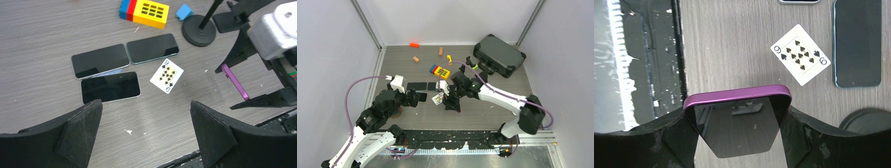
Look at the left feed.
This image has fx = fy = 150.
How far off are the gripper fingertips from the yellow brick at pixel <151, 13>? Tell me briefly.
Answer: Around 0.366 m to the yellow brick at pixel <151, 13>.
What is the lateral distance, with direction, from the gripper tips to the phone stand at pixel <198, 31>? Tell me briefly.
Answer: For the phone stand at pixel <198, 31>: 0.158 m to the right.
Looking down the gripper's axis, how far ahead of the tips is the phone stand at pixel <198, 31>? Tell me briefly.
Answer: 0.338 m forward.
